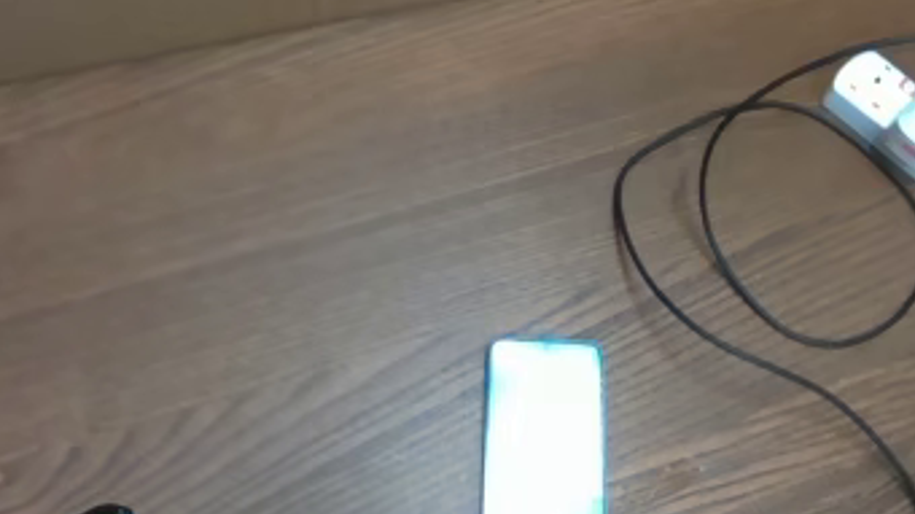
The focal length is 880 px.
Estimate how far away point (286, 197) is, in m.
0.593
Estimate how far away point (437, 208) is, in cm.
61.2
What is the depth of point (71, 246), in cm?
55.1
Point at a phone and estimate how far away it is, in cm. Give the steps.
Pixel: (544, 485)
Edges: (485, 469), (604, 469)
Span in pixels = 604 − 485 = 119 px
True span ≈ 7.4 cm
Depth = focal length × true span ÷ span in pixels = 880 × 7.4 ÷ 119 = 54.7 cm
